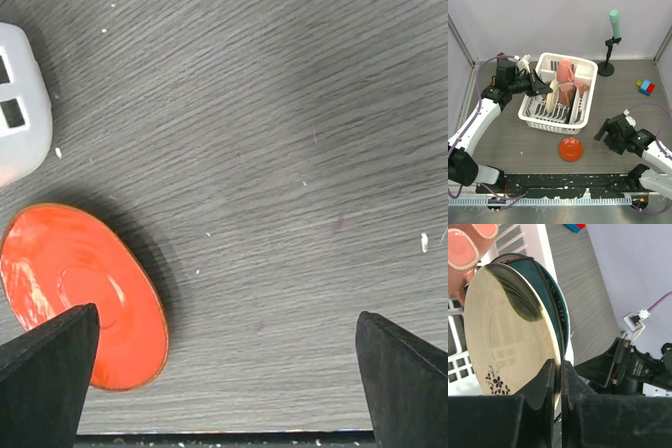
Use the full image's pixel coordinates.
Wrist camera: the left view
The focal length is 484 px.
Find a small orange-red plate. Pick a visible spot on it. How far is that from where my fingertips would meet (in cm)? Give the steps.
Where the fingertips would meet: pixel (223, 322), depth ≈ 14.9 cm
Small orange-red plate: pixel (81, 291), depth ≈ 26.9 cm
Forward = object depth - fingertip depth = 26.9 - 14.9 = 12.0 cm
Right of the fingertips ≈ -8.2 cm
Down from the fingertips ≈ -0.4 cm
Total distance = sqrt(forward^2 + right^2 + down^2) = sqrt(12.0^2 + (-8.2)^2 + (-0.4)^2) = 14.5 cm
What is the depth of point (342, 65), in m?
0.178
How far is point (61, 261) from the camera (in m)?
0.266
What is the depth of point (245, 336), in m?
0.256
